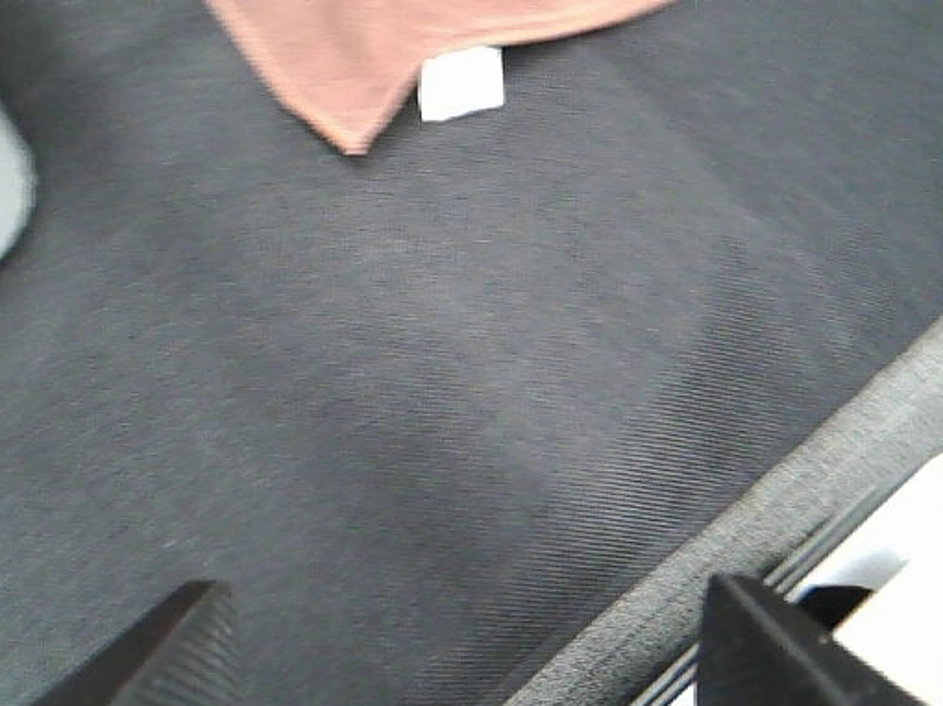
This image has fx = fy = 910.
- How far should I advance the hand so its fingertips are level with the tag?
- Roughly 28.8 cm ahead of the tips.
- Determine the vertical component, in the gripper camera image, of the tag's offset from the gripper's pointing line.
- 6.2 cm up in the tool frame.
